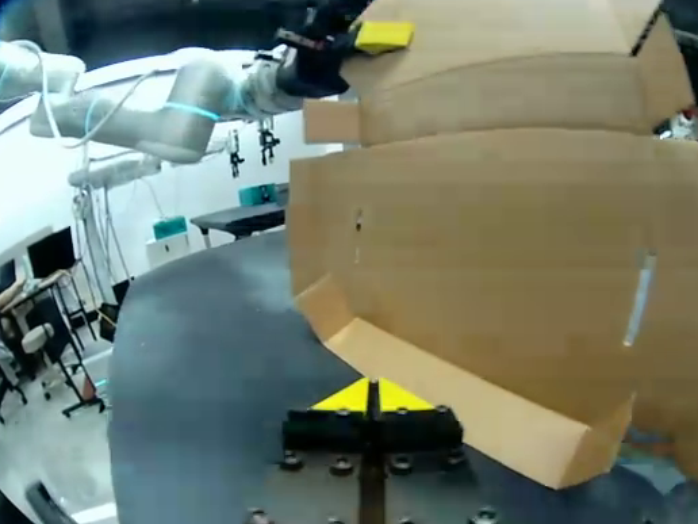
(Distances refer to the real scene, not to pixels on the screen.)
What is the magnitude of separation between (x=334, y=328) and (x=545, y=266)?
6.57 inches

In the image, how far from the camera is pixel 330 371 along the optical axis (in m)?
0.188

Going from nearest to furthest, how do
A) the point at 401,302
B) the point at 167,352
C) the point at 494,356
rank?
the point at 494,356 → the point at 401,302 → the point at 167,352

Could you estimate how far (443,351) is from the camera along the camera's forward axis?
16.5 cm

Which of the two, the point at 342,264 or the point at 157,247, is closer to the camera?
the point at 342,264

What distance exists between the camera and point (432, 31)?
0.138m

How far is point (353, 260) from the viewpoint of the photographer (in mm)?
214

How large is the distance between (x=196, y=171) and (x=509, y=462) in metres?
3.124

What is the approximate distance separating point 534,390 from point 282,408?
0.482 feet

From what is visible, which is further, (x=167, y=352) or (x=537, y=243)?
(x=167, y=352)

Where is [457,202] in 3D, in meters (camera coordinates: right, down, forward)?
(0.056, -0.031, 0.138)

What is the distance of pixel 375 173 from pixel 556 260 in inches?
4.83

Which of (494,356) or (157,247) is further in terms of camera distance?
(157,247)

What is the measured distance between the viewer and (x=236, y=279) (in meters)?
0.400

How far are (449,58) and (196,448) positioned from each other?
0.273 meters

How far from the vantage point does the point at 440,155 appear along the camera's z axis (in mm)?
141

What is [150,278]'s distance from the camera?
0.479 meters

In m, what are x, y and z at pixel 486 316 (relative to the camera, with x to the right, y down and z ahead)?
(0.072, 0.028, 0.134)

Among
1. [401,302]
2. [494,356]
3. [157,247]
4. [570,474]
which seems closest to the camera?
[570,474]

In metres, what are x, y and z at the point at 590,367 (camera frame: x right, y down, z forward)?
(0.107, 0.047, 0.086)

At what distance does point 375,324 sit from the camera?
213mm

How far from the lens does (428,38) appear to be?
0.141m

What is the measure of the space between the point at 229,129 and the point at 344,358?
89.54 inches
